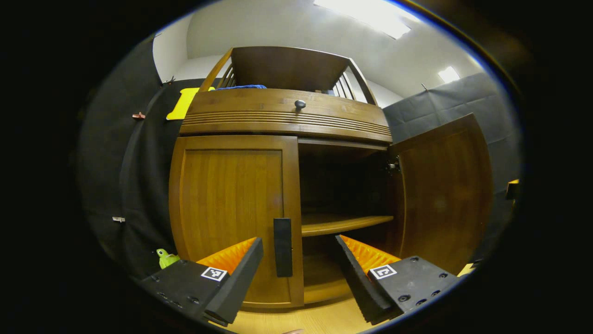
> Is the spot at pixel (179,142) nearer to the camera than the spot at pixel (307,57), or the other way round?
spot at pixel (179,142)
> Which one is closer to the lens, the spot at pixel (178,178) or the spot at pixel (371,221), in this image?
spot at pixel (178,178)
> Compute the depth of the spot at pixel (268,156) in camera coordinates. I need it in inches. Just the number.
11
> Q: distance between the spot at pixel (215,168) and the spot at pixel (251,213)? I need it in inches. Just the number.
5
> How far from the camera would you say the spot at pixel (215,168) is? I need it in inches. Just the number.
10
